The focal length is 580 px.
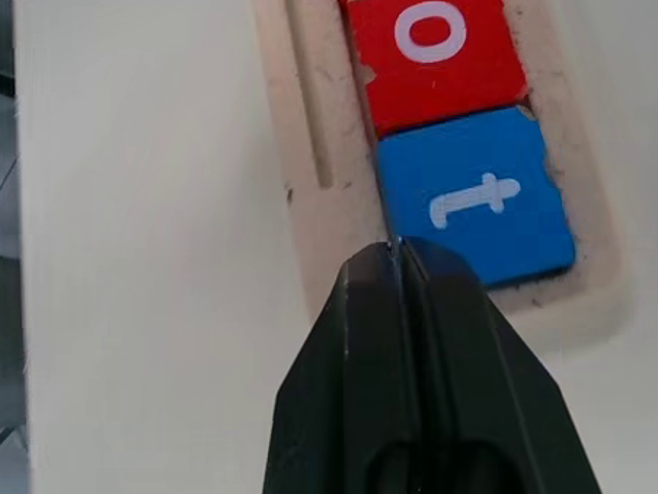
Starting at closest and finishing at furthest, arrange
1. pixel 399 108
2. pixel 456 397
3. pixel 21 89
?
pixel 456 397 < pixel 399 108 < pixel 21 89

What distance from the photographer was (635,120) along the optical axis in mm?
114

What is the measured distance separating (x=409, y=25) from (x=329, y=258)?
0.162ft

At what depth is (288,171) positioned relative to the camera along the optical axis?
0.398 feet

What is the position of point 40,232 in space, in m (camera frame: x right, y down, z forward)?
(-0.073, -0.004, 0.150)

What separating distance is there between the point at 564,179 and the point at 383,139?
38 millimetres

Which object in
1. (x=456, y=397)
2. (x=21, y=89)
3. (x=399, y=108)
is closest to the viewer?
(x=456, y=397)

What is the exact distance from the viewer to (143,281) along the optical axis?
139mm

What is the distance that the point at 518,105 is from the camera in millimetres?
106

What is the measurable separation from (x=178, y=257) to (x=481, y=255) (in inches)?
2.82

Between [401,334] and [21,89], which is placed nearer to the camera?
[401,334]

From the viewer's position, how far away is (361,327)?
0.07m

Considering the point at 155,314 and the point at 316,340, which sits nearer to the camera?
the point at 316,340

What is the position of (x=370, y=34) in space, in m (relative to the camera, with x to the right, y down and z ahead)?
(0.008, -0.043, 0.112)

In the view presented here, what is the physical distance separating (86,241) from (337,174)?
0.07 m

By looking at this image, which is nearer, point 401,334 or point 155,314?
point 401,334

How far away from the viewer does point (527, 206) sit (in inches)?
4.00

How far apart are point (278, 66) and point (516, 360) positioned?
0.08 m

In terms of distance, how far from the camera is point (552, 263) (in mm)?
100

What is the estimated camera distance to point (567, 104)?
116 mm

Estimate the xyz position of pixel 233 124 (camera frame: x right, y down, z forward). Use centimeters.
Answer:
(-2.2, -2.9, 13.4)

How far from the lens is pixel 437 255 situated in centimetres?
8.7

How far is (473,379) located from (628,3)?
0.10 m
